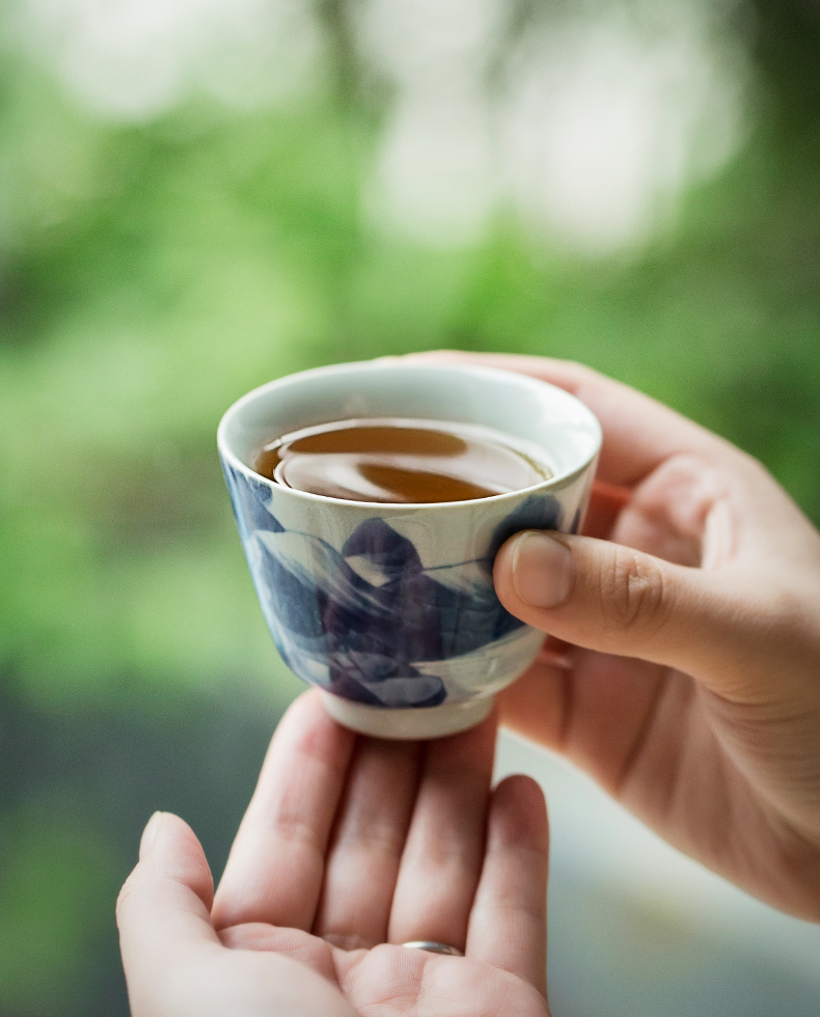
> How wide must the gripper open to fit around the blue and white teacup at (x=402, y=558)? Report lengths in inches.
2.7 in.
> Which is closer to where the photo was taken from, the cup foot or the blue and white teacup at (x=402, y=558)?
The blue and white teacup.
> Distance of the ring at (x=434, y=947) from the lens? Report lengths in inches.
10.9 in.
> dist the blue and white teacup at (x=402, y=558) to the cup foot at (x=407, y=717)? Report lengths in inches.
2.0 in.
